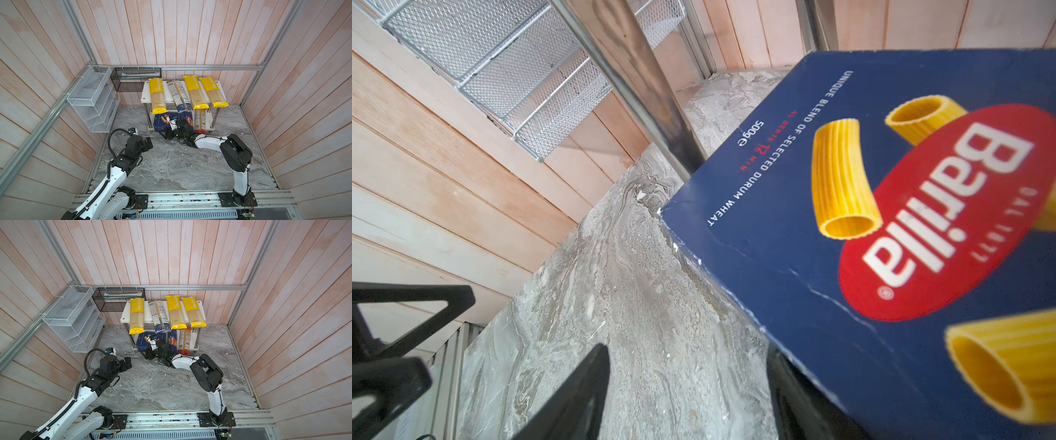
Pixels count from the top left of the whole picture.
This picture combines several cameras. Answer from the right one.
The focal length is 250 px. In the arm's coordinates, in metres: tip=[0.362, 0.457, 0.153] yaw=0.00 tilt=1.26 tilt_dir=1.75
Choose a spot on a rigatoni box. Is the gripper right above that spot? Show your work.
Rigatoni box: at (846, 229)
Spot straight below the gripper: (774, 402)
Gap right in the image ≈ 0.069 m
Gap up in the image ≈ 0.029 m
Image right, in the arm's axes = (cos(yaw), sin(yaw)) = (cos(0.00), sin(0.00)) = (1.000, 0.000)
Image up, in the arm's axes = (-sin(yaw), cos(yaw)) = (0.000, 1.000)
Move = gap right · image right + gap up · image up = 0.069 · (1.000, 0.000) + 0.029 · (0.000, 1.000) = (0.069, 0.029) m
New position = tip + move = (0.362, 0.457) + (0.069, 0.029) = (0.431, 0.486) m
Length of the move = √(0.069² + 0.029²) = 0.075 m
Lined up (within 0.02 m)? 0.075 ≥ 0.02, so no
